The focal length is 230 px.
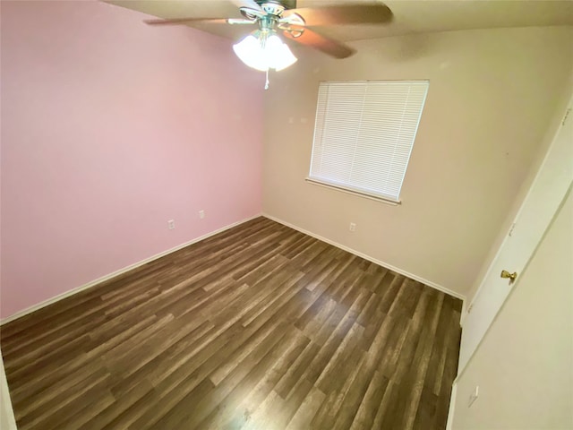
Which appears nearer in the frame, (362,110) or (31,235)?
(31,235)

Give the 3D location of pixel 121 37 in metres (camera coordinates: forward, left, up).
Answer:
(1.86, 1.36, 1.46)

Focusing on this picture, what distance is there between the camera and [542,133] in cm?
170

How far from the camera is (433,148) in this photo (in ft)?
7.13

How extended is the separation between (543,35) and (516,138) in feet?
2.25

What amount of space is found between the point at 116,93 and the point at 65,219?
1.16m

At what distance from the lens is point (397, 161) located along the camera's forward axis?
241 centimetres

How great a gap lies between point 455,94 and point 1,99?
3383 millimetres

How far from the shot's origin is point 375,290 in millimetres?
2398

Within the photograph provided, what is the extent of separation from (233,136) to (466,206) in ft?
9.02

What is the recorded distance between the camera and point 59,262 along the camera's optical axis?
77.5 inches

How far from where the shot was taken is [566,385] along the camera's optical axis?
2.06ft

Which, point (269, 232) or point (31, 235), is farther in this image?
point (269, 232)

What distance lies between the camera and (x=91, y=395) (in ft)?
4.55

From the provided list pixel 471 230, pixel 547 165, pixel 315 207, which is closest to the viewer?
pixel 547 165

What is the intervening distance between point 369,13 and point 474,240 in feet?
7.06

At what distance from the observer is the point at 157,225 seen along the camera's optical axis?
258cm

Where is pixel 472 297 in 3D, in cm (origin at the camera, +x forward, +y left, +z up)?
(213, -176, -78)

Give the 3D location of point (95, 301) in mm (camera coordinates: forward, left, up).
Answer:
(2045, 1735, -784)

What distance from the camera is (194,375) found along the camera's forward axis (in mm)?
1530

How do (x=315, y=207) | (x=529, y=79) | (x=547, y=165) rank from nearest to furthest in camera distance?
(x=547, y=165) < (x=529, y=79) < (x=315, y=207)

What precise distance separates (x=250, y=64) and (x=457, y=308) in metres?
2.80

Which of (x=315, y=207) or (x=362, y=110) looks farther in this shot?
(x=315, y=207)
